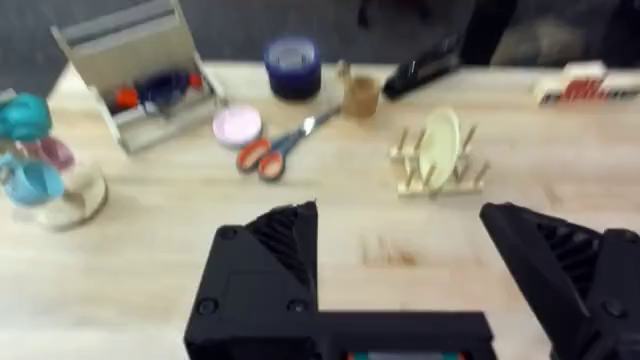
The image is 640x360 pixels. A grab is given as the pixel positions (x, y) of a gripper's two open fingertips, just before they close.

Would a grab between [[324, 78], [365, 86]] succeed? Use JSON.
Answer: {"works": true}

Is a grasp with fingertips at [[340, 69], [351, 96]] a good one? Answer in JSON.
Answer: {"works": true}

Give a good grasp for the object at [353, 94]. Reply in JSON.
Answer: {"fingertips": [[332, 82], [382, 76]]}

